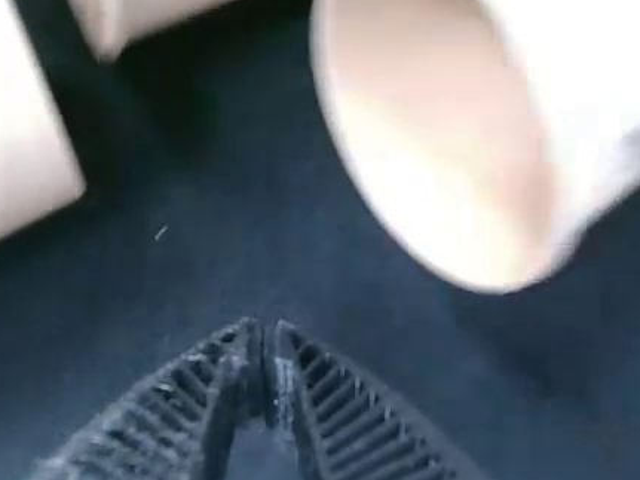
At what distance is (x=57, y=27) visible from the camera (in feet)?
0.545

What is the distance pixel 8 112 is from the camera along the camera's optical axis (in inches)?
4.54

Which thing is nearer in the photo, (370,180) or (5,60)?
(5,60)

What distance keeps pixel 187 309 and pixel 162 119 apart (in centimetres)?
4.7

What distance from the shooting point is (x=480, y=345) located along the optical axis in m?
0.159

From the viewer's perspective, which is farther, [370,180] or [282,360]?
[370,180]

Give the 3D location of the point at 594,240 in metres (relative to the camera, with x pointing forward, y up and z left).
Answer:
(0.167, 0.000, -0.067)

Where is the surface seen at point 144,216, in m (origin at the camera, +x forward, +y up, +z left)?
(0.159, 0.006, 0.042)

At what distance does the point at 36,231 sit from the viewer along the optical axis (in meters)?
0.156

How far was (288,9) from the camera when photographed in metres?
0.172

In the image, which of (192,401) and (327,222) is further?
(327,222)

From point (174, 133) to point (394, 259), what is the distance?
0.061 metres

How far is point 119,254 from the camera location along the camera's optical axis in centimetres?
15.7

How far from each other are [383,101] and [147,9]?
0.192 ft

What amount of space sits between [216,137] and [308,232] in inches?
1.28

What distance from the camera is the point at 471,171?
0.161 metres

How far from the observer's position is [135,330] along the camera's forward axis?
154 millimetres

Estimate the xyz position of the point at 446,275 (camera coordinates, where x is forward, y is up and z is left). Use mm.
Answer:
(152, -8, -28)

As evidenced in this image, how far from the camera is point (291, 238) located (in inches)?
6.31

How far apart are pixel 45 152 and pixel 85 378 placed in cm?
5.5

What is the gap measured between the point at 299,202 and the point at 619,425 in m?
0.091
